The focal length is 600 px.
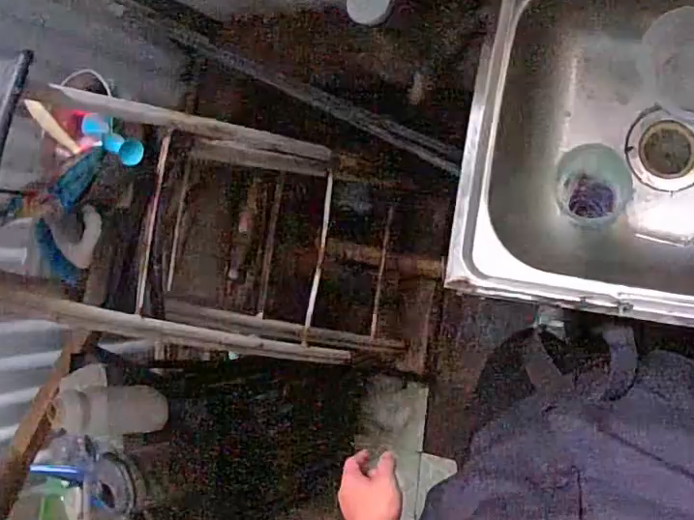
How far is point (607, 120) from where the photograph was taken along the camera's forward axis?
27.20 inches

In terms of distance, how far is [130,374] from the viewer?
3.617 ft

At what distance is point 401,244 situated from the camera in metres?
1.338

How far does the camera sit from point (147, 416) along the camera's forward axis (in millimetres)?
1075

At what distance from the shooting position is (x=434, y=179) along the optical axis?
1294 mm

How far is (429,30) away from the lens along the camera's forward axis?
1115 mm

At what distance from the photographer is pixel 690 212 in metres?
0.655

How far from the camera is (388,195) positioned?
1.304 meters

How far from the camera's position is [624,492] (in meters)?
0.262
